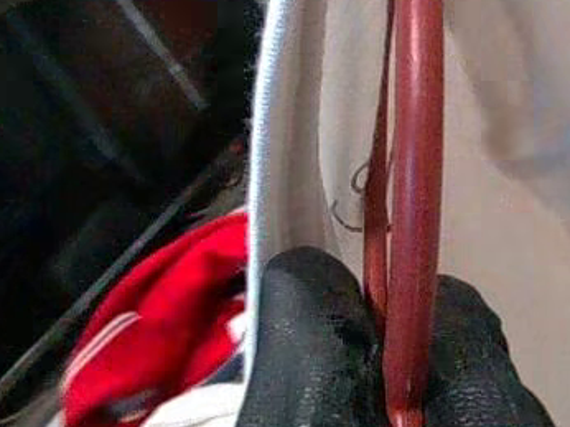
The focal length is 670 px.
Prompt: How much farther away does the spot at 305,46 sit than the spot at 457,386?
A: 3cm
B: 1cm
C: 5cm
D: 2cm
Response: A: 3cm

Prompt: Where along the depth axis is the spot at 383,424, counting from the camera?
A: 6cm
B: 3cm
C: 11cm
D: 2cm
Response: A: 6cm

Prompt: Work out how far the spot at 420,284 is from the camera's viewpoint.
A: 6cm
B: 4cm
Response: A: 6cm

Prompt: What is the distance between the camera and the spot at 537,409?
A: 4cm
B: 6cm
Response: B: 6cm

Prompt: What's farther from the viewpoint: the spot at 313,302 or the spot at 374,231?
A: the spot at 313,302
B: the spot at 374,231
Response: B: the spot at 374,231

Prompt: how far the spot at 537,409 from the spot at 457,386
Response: 1cm

